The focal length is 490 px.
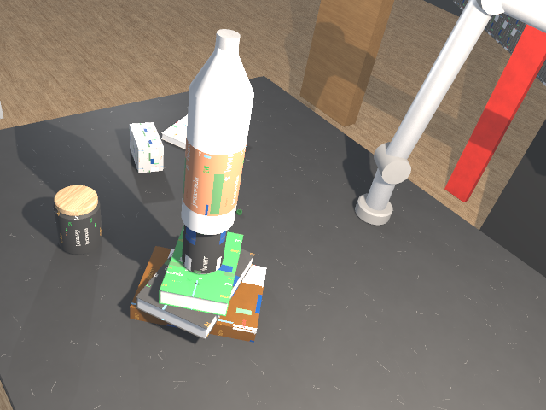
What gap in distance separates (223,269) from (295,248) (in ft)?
0.852

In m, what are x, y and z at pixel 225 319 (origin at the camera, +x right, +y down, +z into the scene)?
(-0.085, 0.206, 0.879)

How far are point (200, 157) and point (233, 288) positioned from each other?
0.310 meters

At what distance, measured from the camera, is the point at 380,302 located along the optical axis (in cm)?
101.8

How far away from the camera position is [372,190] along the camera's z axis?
3.873ft

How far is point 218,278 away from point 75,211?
298mm

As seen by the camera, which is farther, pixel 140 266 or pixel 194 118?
pixel 140 266

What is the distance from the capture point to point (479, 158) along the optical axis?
2.367 m

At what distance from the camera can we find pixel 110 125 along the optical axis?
1345mm

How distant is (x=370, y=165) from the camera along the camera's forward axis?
1413 mm

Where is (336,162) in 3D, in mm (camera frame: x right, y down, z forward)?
(181, -120, 1393)

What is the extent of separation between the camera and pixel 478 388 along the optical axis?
0.899 m

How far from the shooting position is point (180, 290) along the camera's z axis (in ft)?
2.714

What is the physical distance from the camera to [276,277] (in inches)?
40.30

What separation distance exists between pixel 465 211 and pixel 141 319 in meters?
1.989

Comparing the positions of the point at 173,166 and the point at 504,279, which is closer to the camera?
the point at 504,279

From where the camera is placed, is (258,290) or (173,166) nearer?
(258,290)
